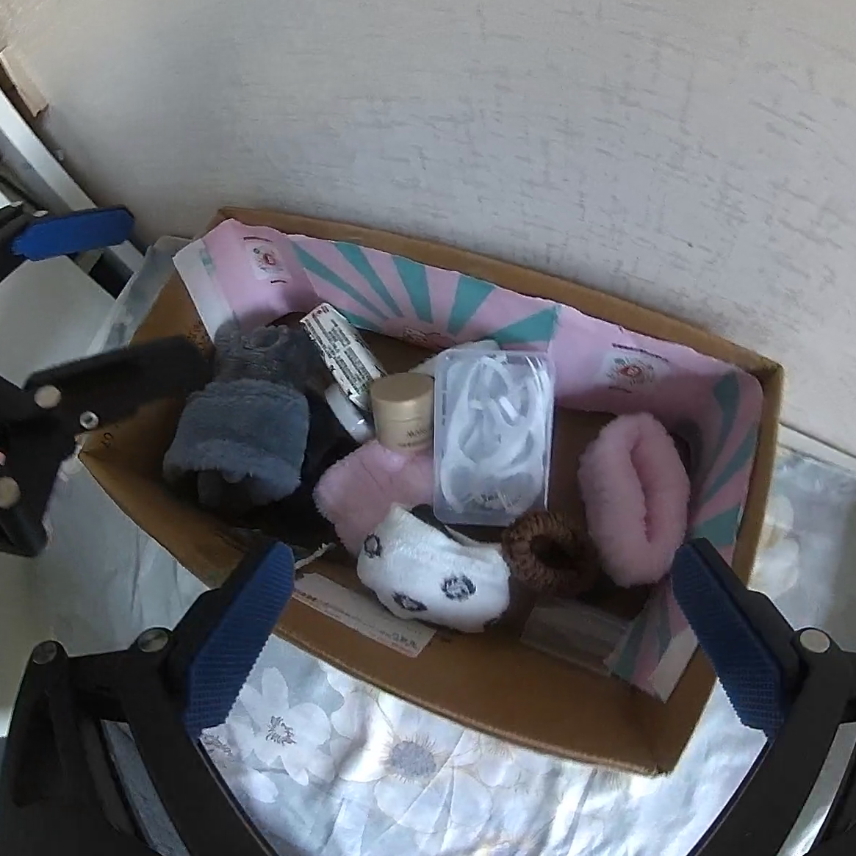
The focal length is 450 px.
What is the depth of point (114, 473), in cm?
18.2
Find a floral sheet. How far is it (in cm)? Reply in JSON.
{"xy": [342, 773], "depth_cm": 19.4}
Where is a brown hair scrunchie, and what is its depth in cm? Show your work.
Location: (551, 554)
Opposite edges: (530, 586), (571, 524)
Size in the image = sqrt((571 - 530)^2 + (586 - 524)^2) = 74 px
True size: about 3.2 cm
Depth = focal length * true size / size in the image = 450 * 3.2 / 74 = 19.5 cm
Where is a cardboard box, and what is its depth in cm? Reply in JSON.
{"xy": [489, 683], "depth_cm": 14.7}
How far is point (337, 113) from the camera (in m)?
0.157
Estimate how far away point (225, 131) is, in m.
0.177
